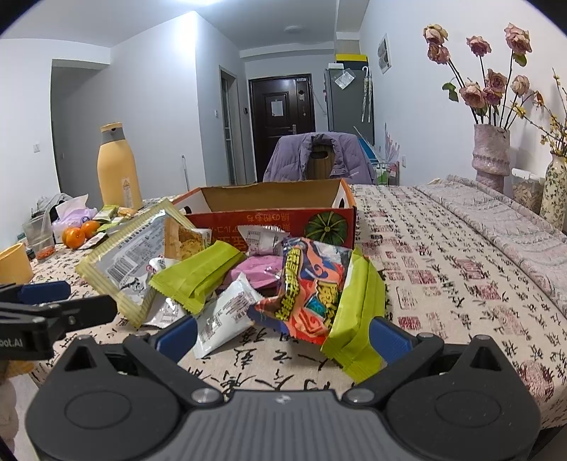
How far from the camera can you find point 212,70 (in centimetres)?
273.5

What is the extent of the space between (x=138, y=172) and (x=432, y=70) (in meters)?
3.276

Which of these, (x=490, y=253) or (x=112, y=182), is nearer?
(x=490, y=253)

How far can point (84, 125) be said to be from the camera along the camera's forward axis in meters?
2.607

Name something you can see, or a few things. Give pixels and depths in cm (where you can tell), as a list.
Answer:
- yellow cup [14,262]
- pink packet [255,266]: 29.6 cm
- big yellow-striped bag [124,262]: 25.6 cm
- open red cardboard box [273,216]: 35.4 cm
- colourful foil bag [312,284]: 22.4 cm
- green packet [358,316]: 18.2 cm

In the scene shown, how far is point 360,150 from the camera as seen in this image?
129.6 cm

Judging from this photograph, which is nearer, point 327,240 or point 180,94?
point 327,240

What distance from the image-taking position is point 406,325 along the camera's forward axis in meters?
0.225

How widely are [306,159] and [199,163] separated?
1929 millimetres

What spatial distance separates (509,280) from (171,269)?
16.36 inches

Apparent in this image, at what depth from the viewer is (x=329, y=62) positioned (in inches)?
148.51

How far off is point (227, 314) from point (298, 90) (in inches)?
197.90

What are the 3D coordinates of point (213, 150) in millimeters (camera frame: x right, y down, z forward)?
(-900, -1342, 3077)

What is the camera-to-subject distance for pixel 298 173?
1342 mm

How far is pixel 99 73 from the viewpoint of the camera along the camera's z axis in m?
2.276

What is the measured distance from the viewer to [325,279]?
234mm

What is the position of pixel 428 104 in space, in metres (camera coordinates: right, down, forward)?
(0.860, -0.903, 1.207)

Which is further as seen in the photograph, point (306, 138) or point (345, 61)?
point (345, 61)
